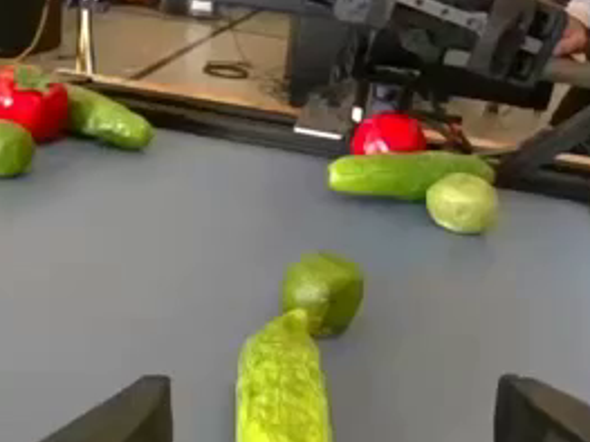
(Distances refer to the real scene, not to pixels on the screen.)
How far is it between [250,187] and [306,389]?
355 millimetres

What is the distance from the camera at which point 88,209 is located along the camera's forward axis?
54.8 cm

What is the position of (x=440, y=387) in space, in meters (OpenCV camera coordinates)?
(0.078, 0.090, 0.390)

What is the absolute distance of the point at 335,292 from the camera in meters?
0.414

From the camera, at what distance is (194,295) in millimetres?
447

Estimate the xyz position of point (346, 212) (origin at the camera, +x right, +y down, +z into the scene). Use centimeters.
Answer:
(4.2, -0.6, 61.6)

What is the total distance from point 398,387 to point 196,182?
1.012ft

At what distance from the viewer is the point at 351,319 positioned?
0.434m

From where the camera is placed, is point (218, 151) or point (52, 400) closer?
point (52, 400)

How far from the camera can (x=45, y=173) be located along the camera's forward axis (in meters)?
0.604

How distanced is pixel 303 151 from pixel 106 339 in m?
0.411

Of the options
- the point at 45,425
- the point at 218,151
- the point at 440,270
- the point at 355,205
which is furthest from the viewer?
the point at 218,151

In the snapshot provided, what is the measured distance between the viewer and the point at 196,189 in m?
0.619

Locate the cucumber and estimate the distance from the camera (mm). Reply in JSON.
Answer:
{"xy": [286, 438], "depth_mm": 276}

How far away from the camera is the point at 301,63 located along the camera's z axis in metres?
1.110

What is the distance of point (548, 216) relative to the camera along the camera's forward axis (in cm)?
68.4

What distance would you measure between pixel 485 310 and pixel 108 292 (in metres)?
0.244

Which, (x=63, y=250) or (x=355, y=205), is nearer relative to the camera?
(x=63, y=250)
